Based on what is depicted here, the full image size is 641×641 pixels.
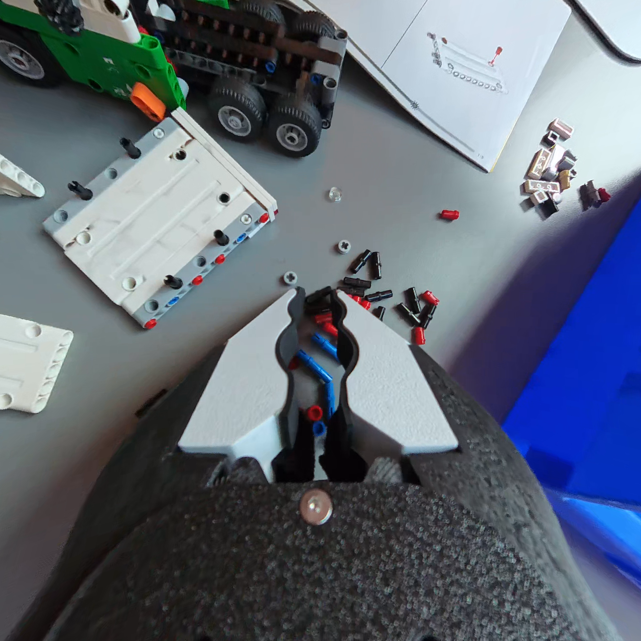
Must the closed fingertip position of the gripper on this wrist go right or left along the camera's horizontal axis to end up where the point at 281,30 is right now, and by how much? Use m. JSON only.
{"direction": "left", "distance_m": 0.019}

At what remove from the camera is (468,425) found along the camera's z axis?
0.222 ft

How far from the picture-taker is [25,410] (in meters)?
0.12

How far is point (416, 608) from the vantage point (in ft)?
0.13

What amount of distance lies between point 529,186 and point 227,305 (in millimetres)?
216

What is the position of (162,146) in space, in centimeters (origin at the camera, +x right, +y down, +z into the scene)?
(-8.3, -9.2, 14.1)

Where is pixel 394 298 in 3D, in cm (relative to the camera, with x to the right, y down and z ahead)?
(4.5, -1.3, 16.3)

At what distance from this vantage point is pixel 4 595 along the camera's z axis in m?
0.12

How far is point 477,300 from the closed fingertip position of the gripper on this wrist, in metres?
0.10

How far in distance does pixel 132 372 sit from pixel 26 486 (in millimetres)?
65

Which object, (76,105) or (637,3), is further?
(637,3)

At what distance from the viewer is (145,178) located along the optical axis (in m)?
0.14

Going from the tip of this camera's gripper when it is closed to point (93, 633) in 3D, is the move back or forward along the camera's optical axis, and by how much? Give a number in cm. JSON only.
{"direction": "back", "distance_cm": 11.5}

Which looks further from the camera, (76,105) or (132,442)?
(76,105)

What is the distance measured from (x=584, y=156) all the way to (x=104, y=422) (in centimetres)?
35.3

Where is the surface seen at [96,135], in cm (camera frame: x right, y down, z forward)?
(-12.7, -10.5, 15.2)

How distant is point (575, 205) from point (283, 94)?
8.32 inches

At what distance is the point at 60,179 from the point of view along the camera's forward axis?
0.15 metres

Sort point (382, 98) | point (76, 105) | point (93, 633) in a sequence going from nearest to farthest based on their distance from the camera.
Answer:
point (93, 633), point (76, 105), point (382, 98)

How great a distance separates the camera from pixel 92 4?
0.10m

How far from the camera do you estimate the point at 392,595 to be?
0.04m

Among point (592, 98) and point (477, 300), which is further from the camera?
point (592, 98)

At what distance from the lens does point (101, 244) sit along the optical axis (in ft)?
0.45

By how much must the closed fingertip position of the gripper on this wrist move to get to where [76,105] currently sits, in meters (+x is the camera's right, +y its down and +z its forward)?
(-0.138, -0.107, 0.001)

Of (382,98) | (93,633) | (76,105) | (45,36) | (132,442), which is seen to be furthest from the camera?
(382,98)

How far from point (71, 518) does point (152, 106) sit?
204 mm

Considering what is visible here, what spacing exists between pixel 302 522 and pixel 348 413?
28mm
